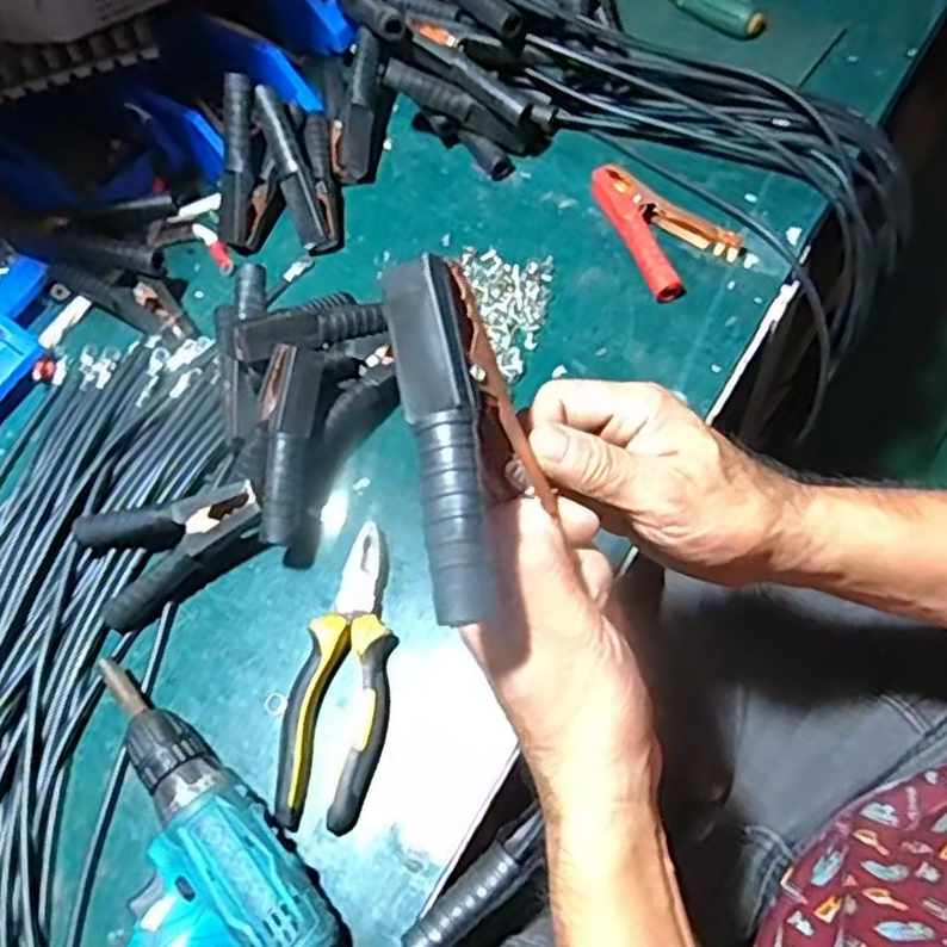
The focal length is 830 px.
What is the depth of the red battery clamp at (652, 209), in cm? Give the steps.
Edges: (602, 165), (681, 295)
Actual span across the view ≈ 12.8 cm
Span in the image = sqrt((681 - 602)^2 + (295 - 165)^2) = 152 px
Distance = focal length * actual span / span in the image = 830 * 12.8 / 152 = 69.9 cm
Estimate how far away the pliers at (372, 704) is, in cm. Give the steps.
Edges: (356, 537), (296, 831)
Actual span across the view ≈ 20.0 cm
Span in the image = sqrt((356 - 296)^2 + (831 - 537)^2) = 300 px
Distance = focal length * actual span / span in the image = 830 * 20.0 / 300 = 55.3 cm
